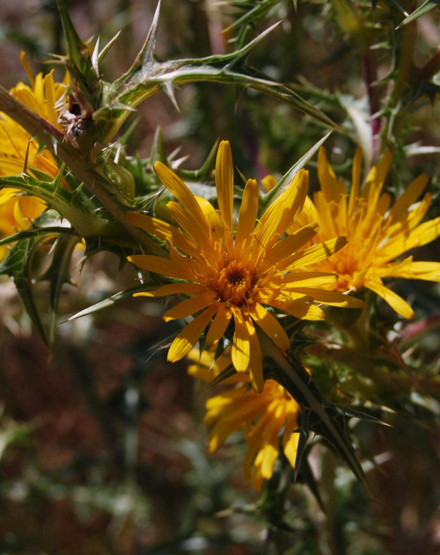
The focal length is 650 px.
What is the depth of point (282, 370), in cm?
10.2
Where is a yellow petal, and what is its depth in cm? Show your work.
Location: (225, 190)
Edge pixels: (222, 140), (229, 258)
Apparent size = √((229 − 222)² + (258 − 140)²) = 118 px
True size ≈ 2.0 cm
Distance from the camera = focal length × true size ÷ apparent size = 650 × 2.0 ÷ 118 = 11.0 cm
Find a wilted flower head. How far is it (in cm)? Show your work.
Location: (249, 418)
Edge pixels: (195, 349), (292, 466)
Apparent size = √((292 − 195)² + (466 − 349)²) = 152 px
True size ≈ 2.9 cm
Distance from the camera = focal length × true size ÷ apparent size = 650 × 2.9 ÷ 152 = 12.4 cm
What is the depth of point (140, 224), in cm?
10.3
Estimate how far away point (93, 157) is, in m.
0.10
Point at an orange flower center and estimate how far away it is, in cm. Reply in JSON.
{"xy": [234, 283], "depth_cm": 11.3}
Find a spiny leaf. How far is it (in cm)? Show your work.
Location: (188, 72)
Edge pixels: (105, 86), (320, 111)
Apparent size = √((320 − 105)² + (111 − 86)²) = 216 px
True size ≈ 3.5 cm
Distance from the camera = focal length × true size ÷ apparent size = 650 × 3.5 ÷ 216 = 10.5 cm
